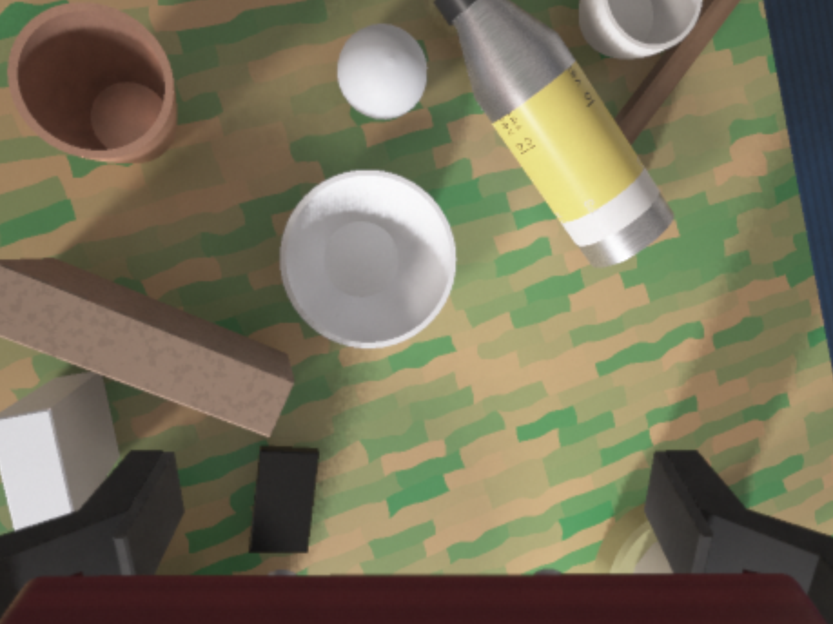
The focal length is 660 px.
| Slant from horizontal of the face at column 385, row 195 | 57° |
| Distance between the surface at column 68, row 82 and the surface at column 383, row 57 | 13.2 cm |
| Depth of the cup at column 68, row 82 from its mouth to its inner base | 7.2 cm |
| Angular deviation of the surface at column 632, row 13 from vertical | 90° |
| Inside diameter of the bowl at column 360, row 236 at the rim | 7.8 cm |
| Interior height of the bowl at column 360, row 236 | 2.9 cm |
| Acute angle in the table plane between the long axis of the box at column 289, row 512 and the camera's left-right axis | 83° |
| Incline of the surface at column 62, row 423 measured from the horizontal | 89° |
